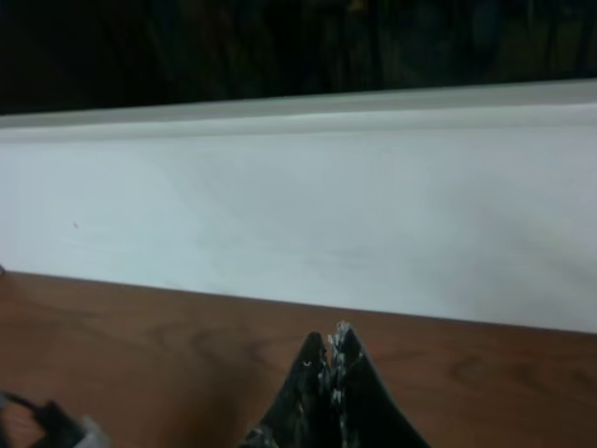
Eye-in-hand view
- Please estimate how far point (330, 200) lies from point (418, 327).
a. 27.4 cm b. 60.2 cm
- a
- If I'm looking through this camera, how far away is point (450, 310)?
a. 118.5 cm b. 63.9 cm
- b
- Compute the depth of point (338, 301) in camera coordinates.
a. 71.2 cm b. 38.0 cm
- a
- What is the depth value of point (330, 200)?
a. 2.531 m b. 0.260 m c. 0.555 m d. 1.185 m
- c
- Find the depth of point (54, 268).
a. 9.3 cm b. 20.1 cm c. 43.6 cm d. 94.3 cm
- d
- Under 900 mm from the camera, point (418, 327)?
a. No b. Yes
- b
